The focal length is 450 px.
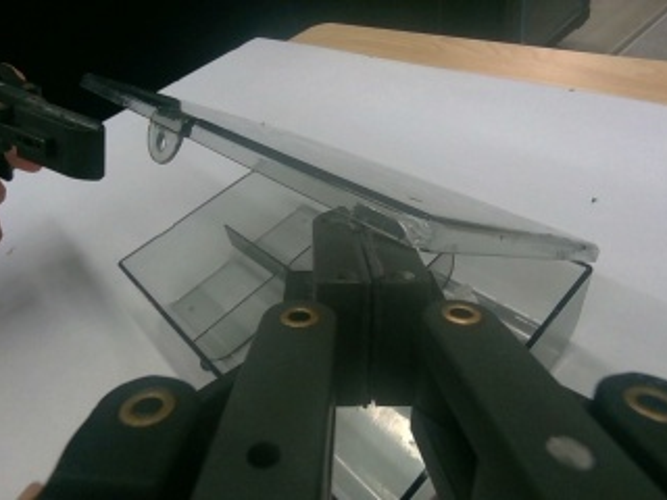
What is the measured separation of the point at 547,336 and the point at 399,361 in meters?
0.103

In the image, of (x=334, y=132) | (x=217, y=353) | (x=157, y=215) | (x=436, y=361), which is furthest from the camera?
(x=334, y=132)

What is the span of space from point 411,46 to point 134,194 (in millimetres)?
336

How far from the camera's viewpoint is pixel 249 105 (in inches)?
17.25

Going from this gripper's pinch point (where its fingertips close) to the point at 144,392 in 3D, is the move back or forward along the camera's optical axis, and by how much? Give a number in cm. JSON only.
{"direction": "back", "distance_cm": 5.3}

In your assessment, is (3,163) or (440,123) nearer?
(3,163)

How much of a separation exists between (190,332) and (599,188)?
0.242 meters

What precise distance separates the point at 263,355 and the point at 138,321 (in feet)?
0.740

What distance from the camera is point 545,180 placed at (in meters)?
0.273

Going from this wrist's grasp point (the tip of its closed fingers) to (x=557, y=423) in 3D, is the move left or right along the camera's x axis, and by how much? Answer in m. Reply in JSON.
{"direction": "right", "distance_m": 0.020}

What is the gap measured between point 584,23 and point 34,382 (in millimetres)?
2298

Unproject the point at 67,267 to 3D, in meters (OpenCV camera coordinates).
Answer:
(-0.189, 0.013, 0.315)

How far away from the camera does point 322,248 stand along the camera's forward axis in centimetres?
8.9

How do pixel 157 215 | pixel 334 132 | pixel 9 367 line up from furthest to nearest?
pixel 334 132
pixel 157 215
pixel 9 367

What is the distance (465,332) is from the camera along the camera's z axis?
6.9cm

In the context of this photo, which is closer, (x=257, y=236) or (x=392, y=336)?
(x=392, y=336)

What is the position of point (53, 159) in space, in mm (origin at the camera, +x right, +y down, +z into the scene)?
(-124, -40, 196)

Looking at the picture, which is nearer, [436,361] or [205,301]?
[436,361]

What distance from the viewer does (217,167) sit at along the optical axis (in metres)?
0.367

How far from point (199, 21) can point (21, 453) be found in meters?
0.757

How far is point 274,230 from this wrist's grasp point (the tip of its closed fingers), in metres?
0.185

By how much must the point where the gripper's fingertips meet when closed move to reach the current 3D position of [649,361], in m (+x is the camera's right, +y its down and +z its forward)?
(0.121, 0.038, 0.072)

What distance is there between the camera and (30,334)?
0.275 m

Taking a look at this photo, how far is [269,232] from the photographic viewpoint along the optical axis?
0.290 meters

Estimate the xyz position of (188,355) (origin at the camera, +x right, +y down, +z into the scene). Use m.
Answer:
(-0.077, 0.056, 0.237)

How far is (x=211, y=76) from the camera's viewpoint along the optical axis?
511 mm

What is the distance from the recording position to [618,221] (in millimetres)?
239
